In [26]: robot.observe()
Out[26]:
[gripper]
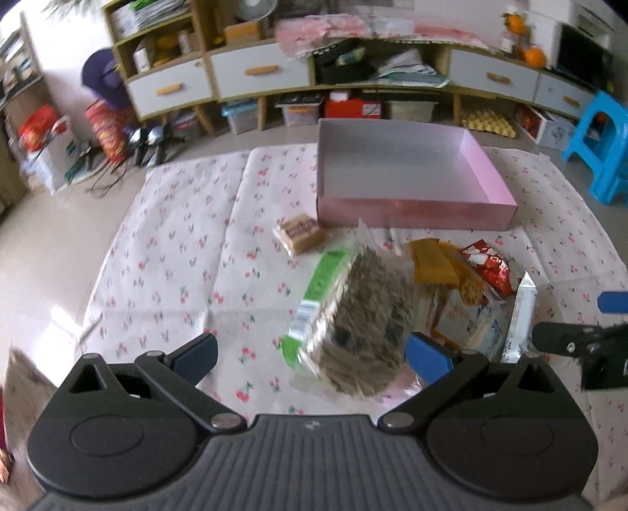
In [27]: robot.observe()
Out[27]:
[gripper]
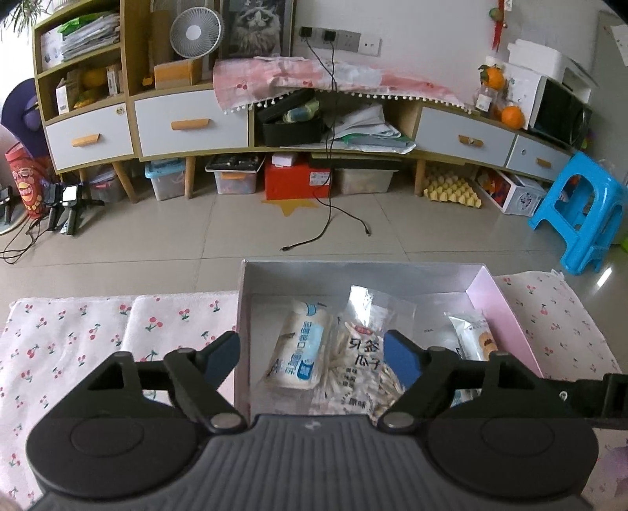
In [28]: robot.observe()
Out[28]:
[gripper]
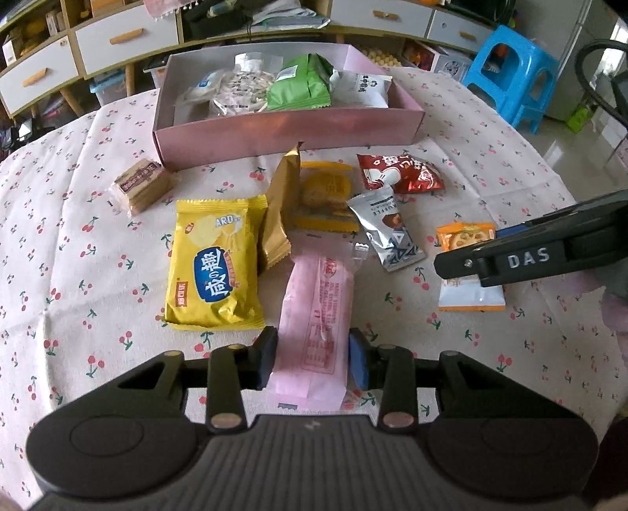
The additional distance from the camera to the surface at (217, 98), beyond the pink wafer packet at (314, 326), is 92 millimetres.
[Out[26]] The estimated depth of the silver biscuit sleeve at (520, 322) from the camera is 216 millimetres.
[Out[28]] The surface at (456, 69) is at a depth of 1065 millimetres.
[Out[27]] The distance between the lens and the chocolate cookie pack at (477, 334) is 230 millimetres.
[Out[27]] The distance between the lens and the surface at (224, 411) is 63 millimetres.
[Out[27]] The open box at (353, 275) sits 259 millimetres from the camera.
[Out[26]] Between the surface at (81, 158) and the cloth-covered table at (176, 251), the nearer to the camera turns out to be the cloth-covered table at (176, 251).
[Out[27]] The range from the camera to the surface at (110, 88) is 690 millimetres.
